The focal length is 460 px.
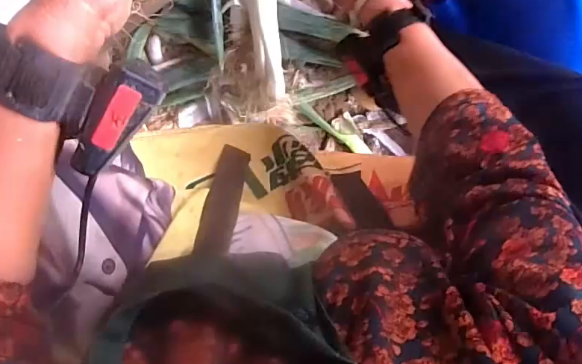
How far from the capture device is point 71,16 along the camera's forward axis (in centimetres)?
20.0

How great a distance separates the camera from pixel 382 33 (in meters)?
0.42

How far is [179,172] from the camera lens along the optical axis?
470 millimetres

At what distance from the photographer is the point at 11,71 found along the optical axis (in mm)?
196

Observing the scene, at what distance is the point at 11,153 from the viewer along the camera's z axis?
21.1 centimetres

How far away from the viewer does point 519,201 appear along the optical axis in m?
0.28

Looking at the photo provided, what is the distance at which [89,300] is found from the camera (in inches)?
12.26

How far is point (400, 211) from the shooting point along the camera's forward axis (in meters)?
0.45

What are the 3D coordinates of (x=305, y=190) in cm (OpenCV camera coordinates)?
(1.6, 1.0, 51.3)

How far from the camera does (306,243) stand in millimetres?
391
